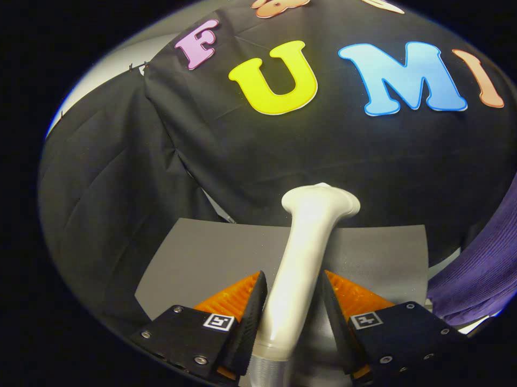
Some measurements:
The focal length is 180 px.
Question: I want the one farther from the camera, the flat grey rectangular mat @ (201, 258) or the surface at (375, 202).
Answer: The surface at (375, 202)

Question: Give me the difference in range between the surface at (265, 203) and the surface at (337, 253), the first being farther.
Answer: 26.0 inches

Question: The cream-white plastic garment steamer @ (303, 252) is how far from the camera?
Answer: 5.6 inches

